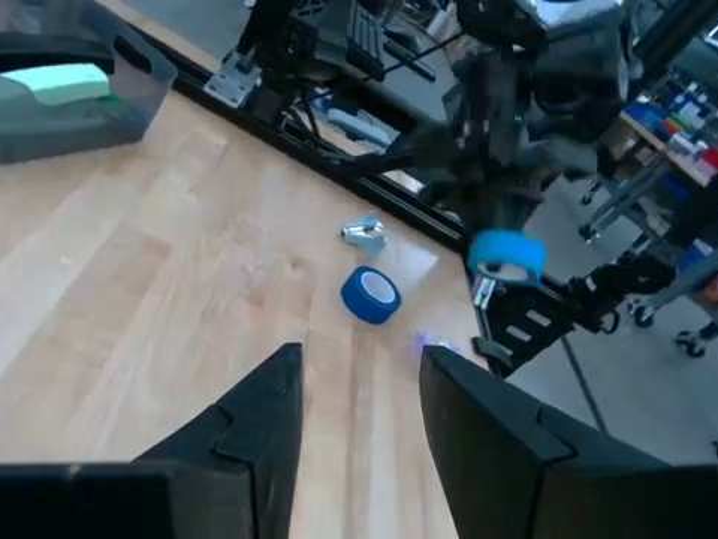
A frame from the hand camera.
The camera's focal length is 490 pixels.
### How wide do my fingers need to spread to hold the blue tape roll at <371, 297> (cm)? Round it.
6 cm or so.

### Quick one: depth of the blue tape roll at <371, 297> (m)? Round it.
It's roughly 0.49 m from the lens.

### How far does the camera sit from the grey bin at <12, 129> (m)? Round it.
I'd say 0.37 m.

